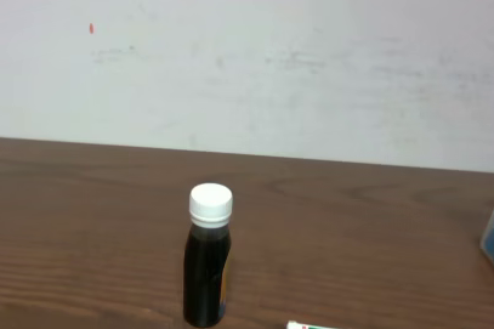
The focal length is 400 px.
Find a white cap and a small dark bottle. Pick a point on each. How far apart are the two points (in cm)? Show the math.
White cap: pixel (210, 194), depth ≈ 27.1 cm
Small dark bottle: pixel (208, 247), depth ≈ 28.0 cm
Gap in the image plane ≈ 3.6 cm
Depth gap = 28.0 − 27.1 = 0.9 cm
Distance = √(gap in the image plane² + depth gap²) = √(3.6² + 0.9²) = 3.7 cm
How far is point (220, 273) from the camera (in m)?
0.294
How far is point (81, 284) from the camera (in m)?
0.353
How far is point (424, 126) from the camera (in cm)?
58.7
